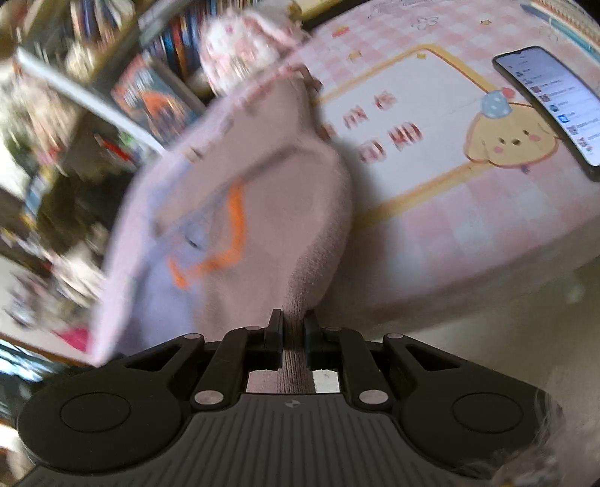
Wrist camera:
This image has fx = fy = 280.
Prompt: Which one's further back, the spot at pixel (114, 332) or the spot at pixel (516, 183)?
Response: spot at pixel (114, 332)

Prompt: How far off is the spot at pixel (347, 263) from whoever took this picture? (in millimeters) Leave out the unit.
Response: 205

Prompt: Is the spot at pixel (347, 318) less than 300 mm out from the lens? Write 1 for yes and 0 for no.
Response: 1

